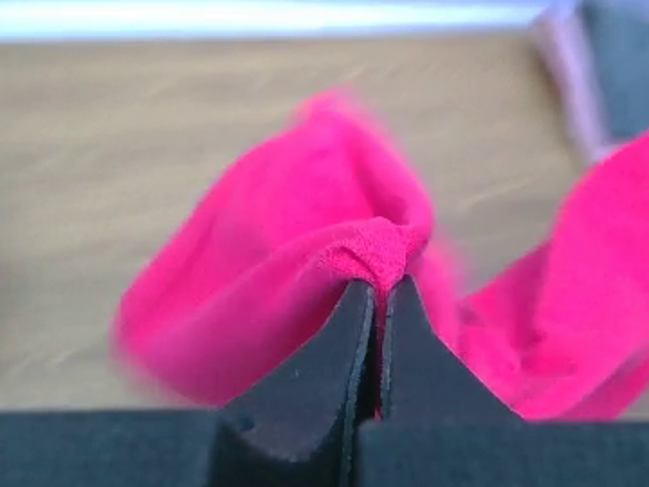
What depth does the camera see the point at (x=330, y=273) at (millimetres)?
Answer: Approximately 146 mm.
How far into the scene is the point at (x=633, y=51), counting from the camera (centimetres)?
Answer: Approximately 74.3 cm.
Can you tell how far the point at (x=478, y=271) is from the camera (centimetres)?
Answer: Approximately 62.7 cm.
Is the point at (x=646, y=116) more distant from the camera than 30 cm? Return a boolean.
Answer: True
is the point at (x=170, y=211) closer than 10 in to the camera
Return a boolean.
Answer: False
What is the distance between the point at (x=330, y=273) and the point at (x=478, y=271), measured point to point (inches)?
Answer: Approximately 19.7 in.
